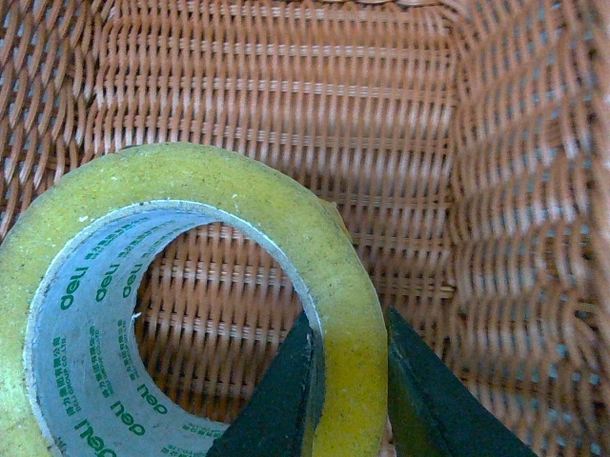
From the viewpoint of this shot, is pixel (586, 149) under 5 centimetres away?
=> No.
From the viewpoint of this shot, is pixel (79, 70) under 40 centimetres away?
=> Yes.
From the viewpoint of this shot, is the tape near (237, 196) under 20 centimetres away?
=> Yes.
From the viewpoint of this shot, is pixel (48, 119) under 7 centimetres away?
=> No.
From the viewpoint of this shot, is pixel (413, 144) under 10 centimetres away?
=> No.
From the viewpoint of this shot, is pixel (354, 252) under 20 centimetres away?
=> Yes.
